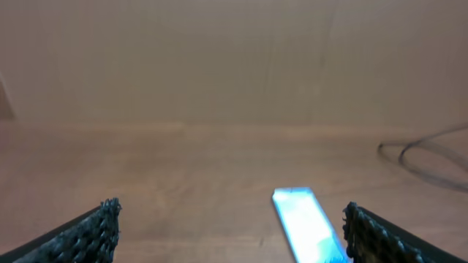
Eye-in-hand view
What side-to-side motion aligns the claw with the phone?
Right by 0.122 m
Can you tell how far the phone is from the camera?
0.369 m
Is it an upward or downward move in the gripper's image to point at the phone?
Down
